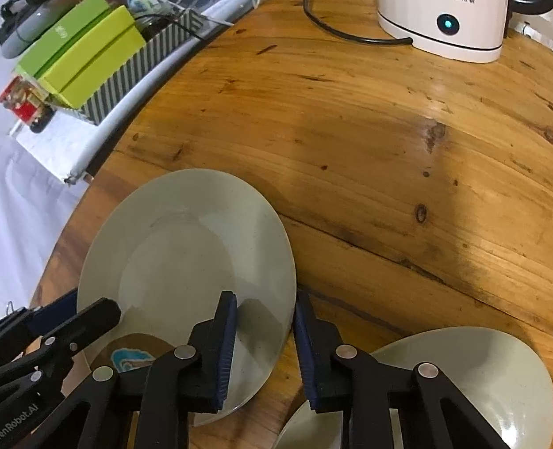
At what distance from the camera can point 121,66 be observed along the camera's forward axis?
0.851 ft

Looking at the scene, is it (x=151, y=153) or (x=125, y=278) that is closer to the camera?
(x=125, y=278)

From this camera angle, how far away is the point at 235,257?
0.135m

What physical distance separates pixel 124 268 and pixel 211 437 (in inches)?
4.61

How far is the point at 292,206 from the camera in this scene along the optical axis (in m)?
0.154

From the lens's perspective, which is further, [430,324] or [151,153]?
[151,153]

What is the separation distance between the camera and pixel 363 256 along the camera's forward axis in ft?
0.433

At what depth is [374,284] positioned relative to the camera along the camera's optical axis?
125 millimetres

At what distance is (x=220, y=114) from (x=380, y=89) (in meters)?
0.127

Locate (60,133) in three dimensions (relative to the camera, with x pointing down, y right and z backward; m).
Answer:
(-0.153, -0.349, -0.322)

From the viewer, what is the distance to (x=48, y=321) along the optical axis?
5.01 inches

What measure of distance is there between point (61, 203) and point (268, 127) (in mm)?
1047

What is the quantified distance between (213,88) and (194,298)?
0.621ft

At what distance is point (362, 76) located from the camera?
0.186m

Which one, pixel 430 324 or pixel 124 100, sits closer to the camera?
pixel 430 324

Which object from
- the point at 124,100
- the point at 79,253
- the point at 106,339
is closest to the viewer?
the point at 106,339

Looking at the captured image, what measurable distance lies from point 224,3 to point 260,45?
0.803 feet

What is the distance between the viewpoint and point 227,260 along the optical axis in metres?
0.136

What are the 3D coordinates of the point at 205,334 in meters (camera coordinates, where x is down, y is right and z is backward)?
(0.038, -0.025, -0.087)

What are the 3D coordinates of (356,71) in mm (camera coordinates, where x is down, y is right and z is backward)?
(-124, 66, -189)

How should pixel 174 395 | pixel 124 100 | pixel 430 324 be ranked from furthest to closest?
1. pixel 124 100
2. pixel 430 324
3. pixel 174 395

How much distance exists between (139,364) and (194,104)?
213 mm

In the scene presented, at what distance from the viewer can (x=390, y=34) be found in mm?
205
